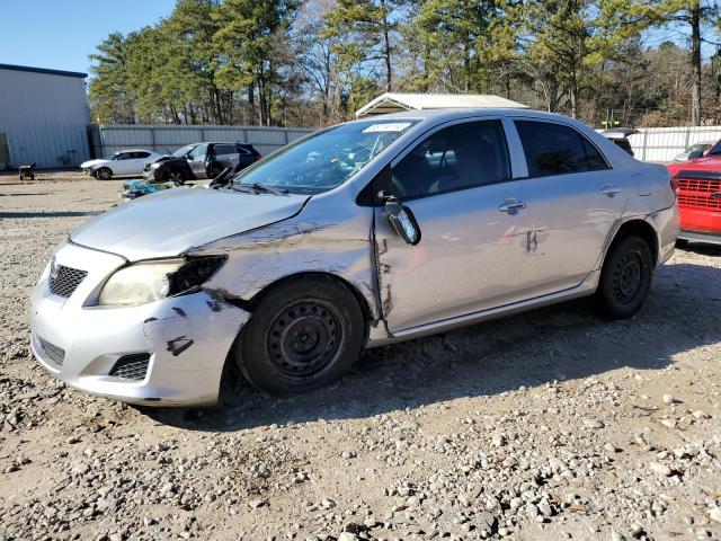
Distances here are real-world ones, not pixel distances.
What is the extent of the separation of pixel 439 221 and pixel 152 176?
19.3m

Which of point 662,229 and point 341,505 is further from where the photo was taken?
point 662,229

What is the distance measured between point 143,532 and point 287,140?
4168cm

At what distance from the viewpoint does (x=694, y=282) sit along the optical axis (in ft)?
19.6

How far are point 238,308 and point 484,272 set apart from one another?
163 centimetres

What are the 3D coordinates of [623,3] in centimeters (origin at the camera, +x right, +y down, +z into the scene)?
(1219, -1235, 2711)

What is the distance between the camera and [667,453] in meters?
2.85

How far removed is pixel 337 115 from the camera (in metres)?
50.8

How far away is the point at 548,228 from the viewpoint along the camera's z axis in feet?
13.2

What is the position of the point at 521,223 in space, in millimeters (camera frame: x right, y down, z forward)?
(1064, -310, 3879)

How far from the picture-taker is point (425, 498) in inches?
99.1

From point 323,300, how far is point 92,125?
3919 centimetres

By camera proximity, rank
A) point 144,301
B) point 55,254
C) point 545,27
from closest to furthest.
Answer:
point 144,301, point 55,254, point 545,27

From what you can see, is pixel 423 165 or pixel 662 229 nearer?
pixel 423 165

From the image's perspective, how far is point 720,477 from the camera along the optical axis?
2.66 m

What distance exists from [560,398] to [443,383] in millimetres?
692

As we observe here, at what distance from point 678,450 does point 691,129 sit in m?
32.1

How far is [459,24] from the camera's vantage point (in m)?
35.2

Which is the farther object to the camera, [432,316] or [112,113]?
[112,113]

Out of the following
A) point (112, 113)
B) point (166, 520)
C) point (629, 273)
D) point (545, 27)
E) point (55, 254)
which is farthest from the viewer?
point (112, 113)

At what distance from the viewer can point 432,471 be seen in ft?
8.91

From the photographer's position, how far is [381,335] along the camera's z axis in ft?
11.3

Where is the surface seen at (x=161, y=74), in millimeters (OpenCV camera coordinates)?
(-18280, -17970, 53781)
